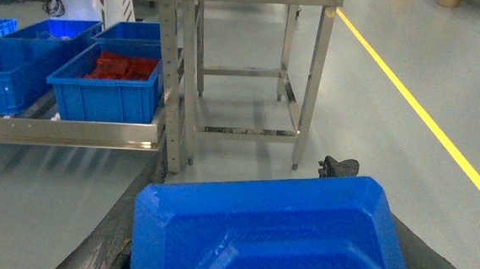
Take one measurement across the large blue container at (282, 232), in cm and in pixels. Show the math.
True size ~ 4.9 cm
Edge pixels: (134, 232), (395, 232)
Size in the image = 395 - 134 = 261 px
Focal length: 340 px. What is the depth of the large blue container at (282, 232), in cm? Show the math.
Distance from the camera = focal length * true size / size in the image = 340 * 4.9 / 261 = 6.4 cm
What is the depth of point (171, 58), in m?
1.161
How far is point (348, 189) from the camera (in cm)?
6.5
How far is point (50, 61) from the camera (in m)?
1.419
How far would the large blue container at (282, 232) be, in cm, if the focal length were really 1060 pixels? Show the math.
Distance from the camera = focal length * true size / size in the image = 1060 * 4.9 / 261 = 19.9 cm
